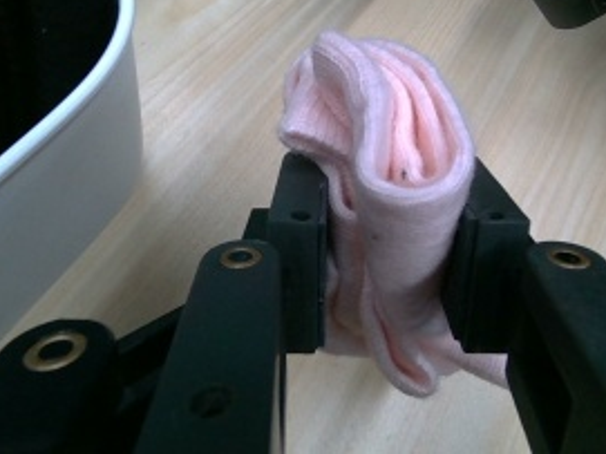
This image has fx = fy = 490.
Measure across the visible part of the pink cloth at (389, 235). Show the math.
True size ≈ 7.5 cm
Edge pixels: (361, 40), (413, 394)
Size in pixels = √((413 − 361)² + (394 − 40)²) = 358 px
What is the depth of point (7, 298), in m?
0.122
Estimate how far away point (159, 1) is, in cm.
19.9
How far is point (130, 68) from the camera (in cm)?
11.9
